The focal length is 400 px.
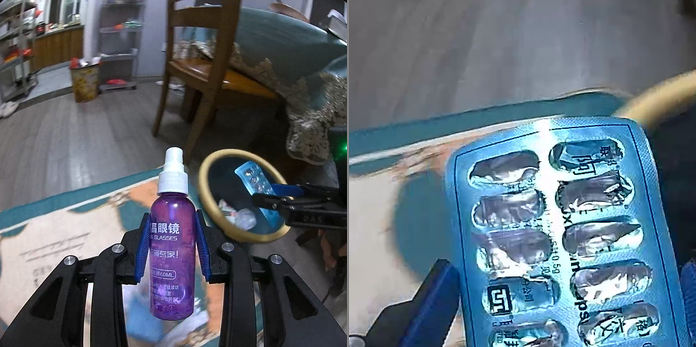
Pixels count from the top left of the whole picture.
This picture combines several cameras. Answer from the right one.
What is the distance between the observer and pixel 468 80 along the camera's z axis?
76.0cm

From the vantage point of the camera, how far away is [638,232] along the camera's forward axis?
11.2 cm

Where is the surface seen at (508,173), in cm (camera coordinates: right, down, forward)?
(-0.4, 0.0, 12.4)

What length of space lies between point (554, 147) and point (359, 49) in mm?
1066

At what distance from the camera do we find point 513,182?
0.12 meters

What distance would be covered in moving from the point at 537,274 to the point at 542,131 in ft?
0.15

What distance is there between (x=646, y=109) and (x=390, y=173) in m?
0.23

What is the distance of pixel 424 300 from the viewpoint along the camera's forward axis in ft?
0.31

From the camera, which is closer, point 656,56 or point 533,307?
point 533,307

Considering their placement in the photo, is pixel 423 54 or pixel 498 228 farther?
pixel 423 54

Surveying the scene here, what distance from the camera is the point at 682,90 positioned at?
24.8 cm

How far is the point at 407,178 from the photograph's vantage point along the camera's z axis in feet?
1.10

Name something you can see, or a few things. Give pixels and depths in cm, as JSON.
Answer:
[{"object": "pack", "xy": [569, 264], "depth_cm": 11.2}]

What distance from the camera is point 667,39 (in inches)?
25.30

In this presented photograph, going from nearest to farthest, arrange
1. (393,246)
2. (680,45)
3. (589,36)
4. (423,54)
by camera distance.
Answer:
(393,246) < (680,45) < (589,36) < (423,54)

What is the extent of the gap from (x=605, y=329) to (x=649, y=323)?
1.2 cm

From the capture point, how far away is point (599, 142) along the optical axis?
123 mm

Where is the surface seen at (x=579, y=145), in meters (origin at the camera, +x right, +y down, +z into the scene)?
(0.018, -0.009, 0.123)
